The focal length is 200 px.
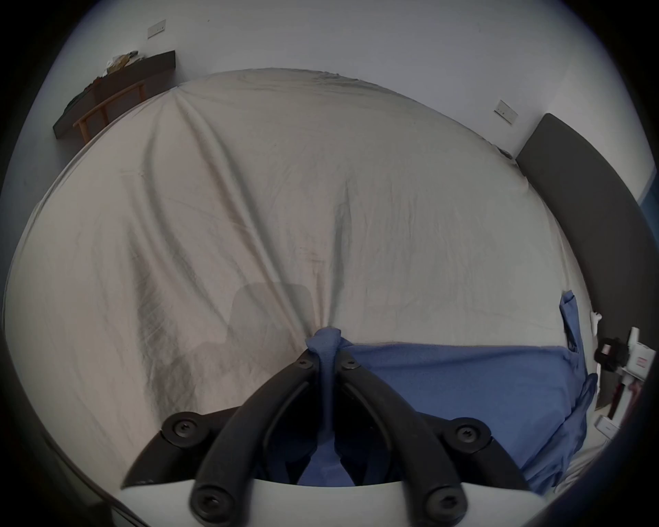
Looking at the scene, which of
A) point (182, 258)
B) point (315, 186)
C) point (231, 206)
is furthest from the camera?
point (315, 186)

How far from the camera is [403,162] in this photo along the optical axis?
0.807 feet

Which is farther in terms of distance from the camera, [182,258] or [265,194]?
[265,194]

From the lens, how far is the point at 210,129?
214 millimetres

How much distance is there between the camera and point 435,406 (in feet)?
0.349

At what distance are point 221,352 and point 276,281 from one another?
5.6 cm

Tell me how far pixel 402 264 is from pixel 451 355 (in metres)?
0.085

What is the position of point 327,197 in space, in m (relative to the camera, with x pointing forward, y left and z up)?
(0.171, 0.002, 0.061)

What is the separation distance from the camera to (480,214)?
0.750ft

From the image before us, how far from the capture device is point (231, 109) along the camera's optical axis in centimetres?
26.7

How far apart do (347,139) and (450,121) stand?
837 mm

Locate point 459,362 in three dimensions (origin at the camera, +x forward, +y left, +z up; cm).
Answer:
(12.4, -10.6, -8.0)

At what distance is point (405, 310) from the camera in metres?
0.130

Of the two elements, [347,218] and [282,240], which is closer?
[282,240]

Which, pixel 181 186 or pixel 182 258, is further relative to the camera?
pixel 181 186

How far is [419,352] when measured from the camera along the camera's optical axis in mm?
120

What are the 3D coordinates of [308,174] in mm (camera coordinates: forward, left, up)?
(184, 22, 91)

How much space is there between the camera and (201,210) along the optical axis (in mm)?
138

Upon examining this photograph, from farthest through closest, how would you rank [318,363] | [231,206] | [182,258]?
[231,206], [182,258], [318,363]

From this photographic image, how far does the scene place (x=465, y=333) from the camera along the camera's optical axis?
0.130 m

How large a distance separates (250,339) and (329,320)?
48 millimetres

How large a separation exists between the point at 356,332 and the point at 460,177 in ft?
1.108

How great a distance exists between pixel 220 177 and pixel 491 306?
0.299 m
